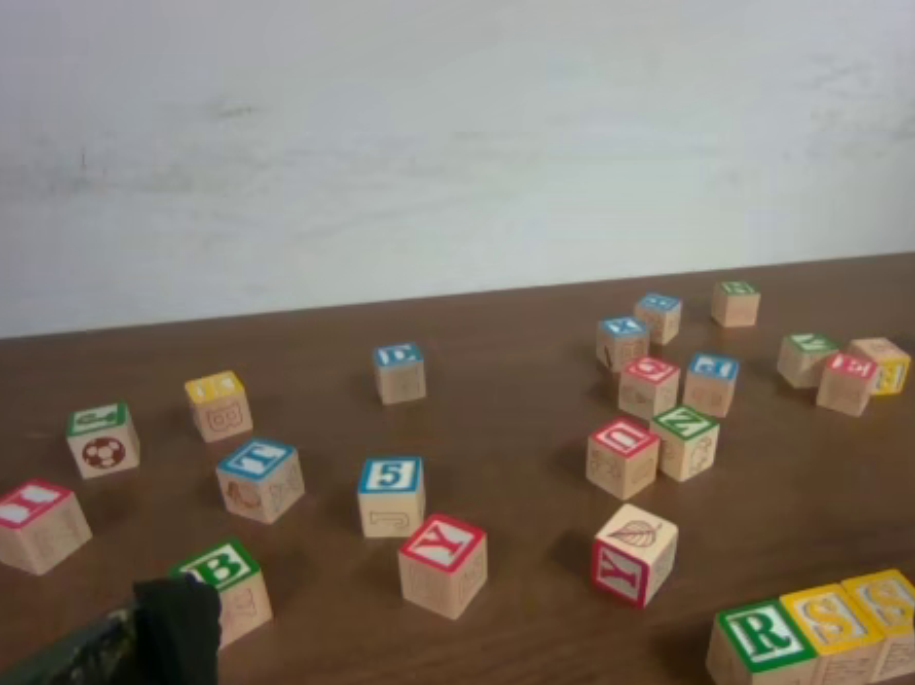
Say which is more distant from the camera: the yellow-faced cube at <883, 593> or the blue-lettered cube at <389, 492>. The more distant is the blue-lettered cube.
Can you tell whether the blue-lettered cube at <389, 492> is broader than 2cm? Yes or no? yes
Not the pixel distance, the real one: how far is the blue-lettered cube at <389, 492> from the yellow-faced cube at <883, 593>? It's about 0.23m.
